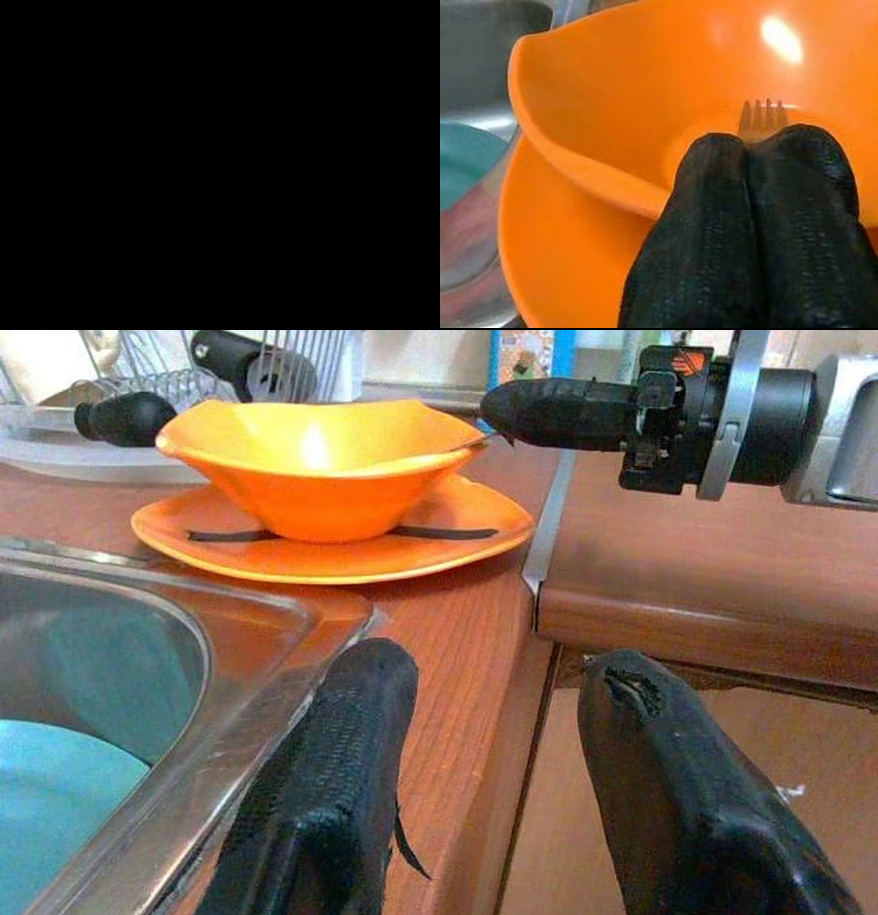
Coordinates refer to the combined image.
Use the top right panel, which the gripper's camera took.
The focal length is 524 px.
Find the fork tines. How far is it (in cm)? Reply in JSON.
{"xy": [765, 113], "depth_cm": 26.4}
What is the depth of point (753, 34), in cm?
27.9
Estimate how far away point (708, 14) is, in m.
0.278
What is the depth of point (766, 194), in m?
0.076
